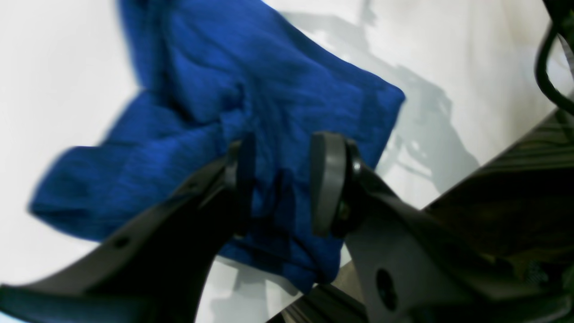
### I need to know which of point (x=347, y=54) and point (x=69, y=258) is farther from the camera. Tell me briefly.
Comparing point (x=69, y=258) and point (x=347, y=54), the more distant object is point (x=347, y=54).

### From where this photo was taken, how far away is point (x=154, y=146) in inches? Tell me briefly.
Point (x=154, y=146) lies at roughly 6.1 inches from the camera.

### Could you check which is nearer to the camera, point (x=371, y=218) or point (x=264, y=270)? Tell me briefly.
Comparing point (x=371, y=218) with point (x=264, y=270), the nearer to the camera is point (x=371, y=218).

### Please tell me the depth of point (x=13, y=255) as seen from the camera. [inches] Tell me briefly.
Point (x=13, y=255) sits 5.3 inches from the camera.

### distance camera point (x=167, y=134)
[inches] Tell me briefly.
Point (x=167, y=134) is at a depth of 6.4 inches.

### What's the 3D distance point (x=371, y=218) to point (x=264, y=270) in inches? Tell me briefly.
The distance separating point (x=371, y=218) and point (x=264, y=270) is roughly 4.7 inches.

